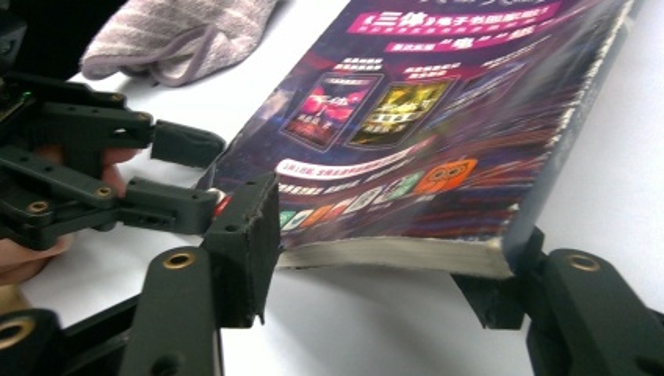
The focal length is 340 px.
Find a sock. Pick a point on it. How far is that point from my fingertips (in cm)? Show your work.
Where the fingertips would meet: pixel (358, 207), depth ≈ 11.2 cm
Sock: pixel (176, 36), depth ≈ 29.6 cm
Forward = object depth - fingertip depth = 29.6 - 11.2 = 18.4 cm
Right of the fingertips ≈ -14.5 cm
Down from the fingertips ≈ -13.9 cm
Distance = sqrt(forward^2 + right^2 + down^2) = sqrt(18.4^2 + (-14.5)^2 + (-13.9)^2) = 27.2 cm
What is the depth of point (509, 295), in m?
0.079
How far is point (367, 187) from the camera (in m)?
0.148
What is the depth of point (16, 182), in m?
0.138
